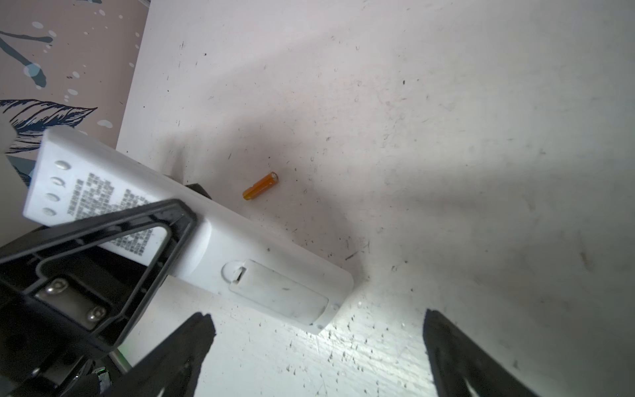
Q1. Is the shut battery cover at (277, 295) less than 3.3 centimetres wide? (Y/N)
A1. Y

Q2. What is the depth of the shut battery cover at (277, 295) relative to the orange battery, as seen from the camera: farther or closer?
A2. closer

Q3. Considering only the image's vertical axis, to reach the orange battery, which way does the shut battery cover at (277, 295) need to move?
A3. up

